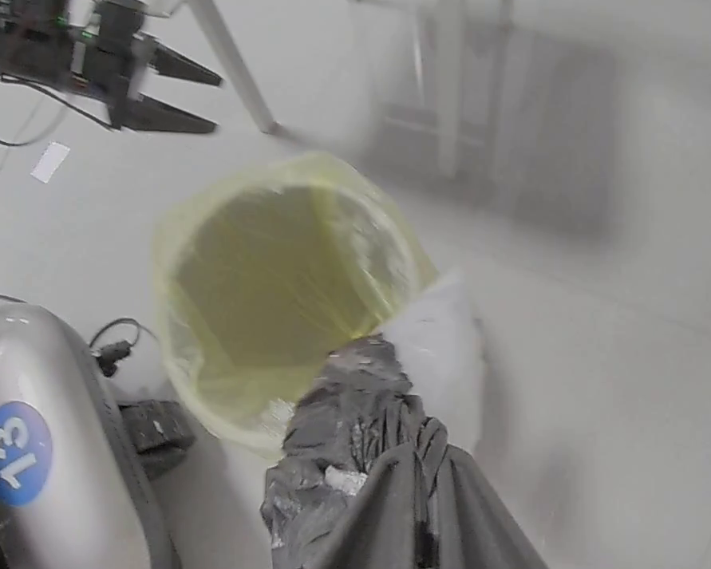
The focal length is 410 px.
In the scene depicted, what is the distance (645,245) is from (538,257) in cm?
16.7

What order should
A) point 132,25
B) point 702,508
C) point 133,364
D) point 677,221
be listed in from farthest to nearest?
point 133,364
point 677,221
point 702,508
point 132,25

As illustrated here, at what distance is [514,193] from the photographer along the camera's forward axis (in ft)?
1.870

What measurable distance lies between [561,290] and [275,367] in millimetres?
377

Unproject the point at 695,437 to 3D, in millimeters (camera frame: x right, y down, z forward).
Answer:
(437, 218, 422)

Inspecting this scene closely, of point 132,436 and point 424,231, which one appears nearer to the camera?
point 132,436

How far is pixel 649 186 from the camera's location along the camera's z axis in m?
0.527

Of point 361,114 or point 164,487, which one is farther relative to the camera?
point 361,114

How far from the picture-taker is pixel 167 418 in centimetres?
49.1

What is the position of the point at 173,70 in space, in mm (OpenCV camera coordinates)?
(-189, -208, 372)

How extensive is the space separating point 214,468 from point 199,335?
0.283m

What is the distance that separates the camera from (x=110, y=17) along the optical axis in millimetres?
275

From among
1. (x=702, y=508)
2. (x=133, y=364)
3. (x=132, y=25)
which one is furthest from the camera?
(x=133, y=364)

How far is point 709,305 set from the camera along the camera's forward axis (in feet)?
1.512

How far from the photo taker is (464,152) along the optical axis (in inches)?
23.82

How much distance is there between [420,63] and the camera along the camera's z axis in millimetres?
676

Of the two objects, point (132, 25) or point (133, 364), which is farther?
point (133, 364)

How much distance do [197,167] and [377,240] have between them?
50.1 centimetres

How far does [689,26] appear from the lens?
59.3 centimetres

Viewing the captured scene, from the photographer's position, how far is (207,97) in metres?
0.750

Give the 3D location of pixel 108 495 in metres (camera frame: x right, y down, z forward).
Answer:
(-0.223, 0.190, 0.331)

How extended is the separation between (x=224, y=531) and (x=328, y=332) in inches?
12.48

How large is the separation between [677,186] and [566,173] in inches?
7.49
